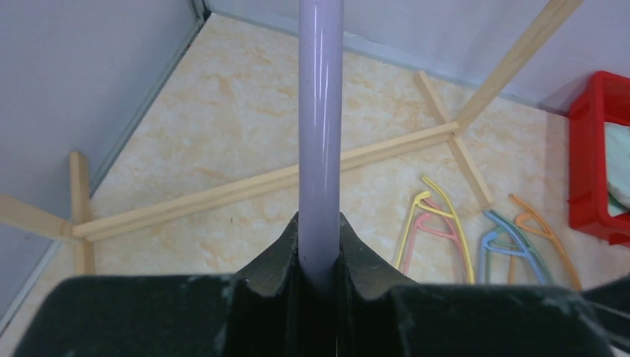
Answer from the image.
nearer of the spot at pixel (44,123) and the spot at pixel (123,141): spot at pixel (44,123)
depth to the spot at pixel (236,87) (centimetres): 57.6
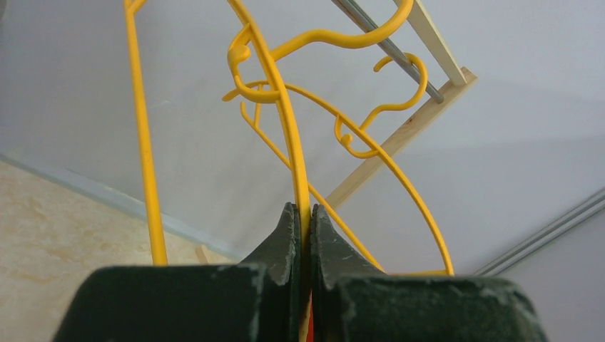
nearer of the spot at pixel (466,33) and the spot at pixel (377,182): spot at pixel (466,33)
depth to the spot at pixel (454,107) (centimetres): 61.1
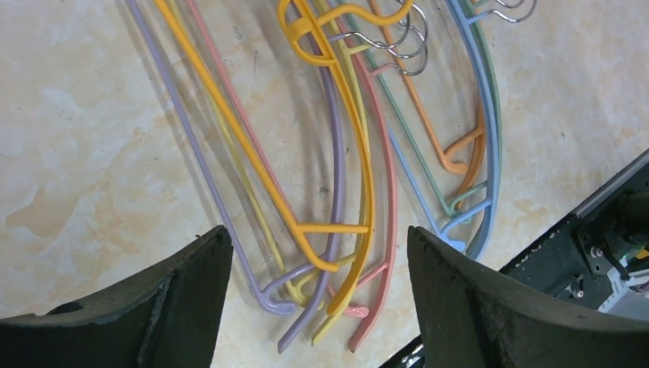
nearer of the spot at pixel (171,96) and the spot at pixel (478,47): spot at pixel (171,96)
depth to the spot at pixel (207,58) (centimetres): 29.5
